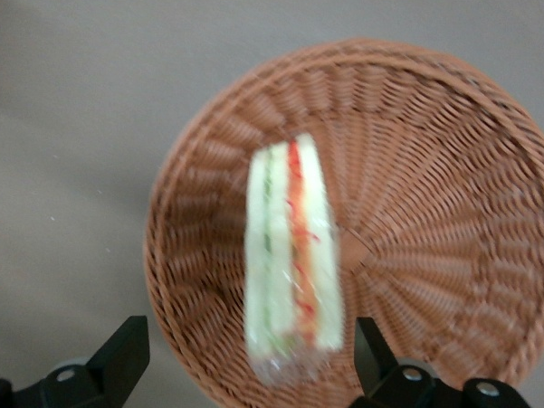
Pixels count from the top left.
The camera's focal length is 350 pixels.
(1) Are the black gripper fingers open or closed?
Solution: Open, spread apart
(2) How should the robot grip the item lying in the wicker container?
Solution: Close the fingers gently across its narrow sides so the soft item isn't squashed.
(3) If the gripper were to line up with the sandwich at 289,251, would it shift left or right?
Solution: right
(4) on the wrist cam picture how far up or down is the basket at 441,215 from where the fingers aim
(in centimeters) A rough figure will do.
Solution: up by 3 cm
(5) How far does the TCP still need to travel forward to reach the level of the basket at 441,215? (in centimeters) A rough figure will do.
Solution: ~11 cm
(6) how much to nudge the hand left or right for the basket at 441,215
(in centimeters) A rough figure will do.
Solution: right by 14 cm
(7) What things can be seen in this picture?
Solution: A round brown wicker basket, a wrapped sandwich, a grey surface and two black gripper fingers.
